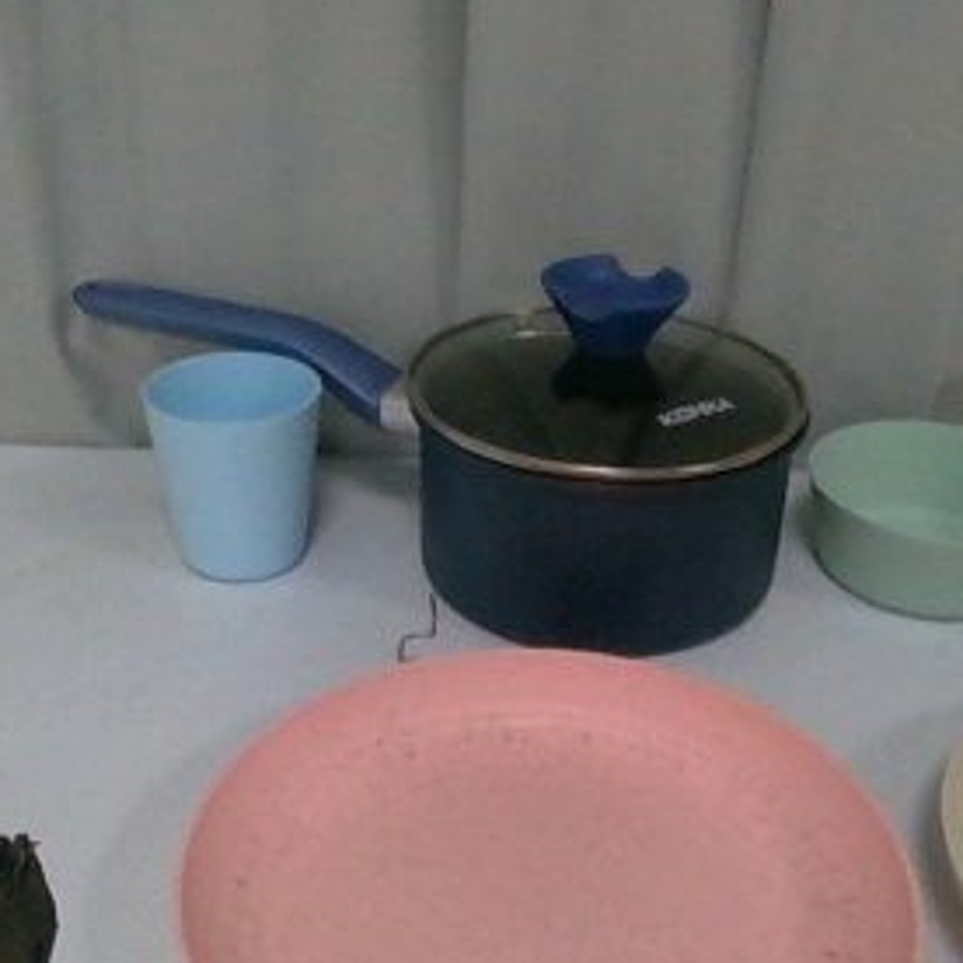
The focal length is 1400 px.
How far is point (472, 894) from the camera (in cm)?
45.6
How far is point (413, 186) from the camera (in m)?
0.63
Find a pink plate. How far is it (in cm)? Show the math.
Location: (549, 922)
Edges: (183, 926), (919, 926)
Apparent size = 919 − 183 = 736 px
Real size ≈ 22.2 cm
Depth = focal length × real size / apparent size = 1400 × 22.2 / 736 = 42.2 cm
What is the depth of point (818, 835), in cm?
46.5
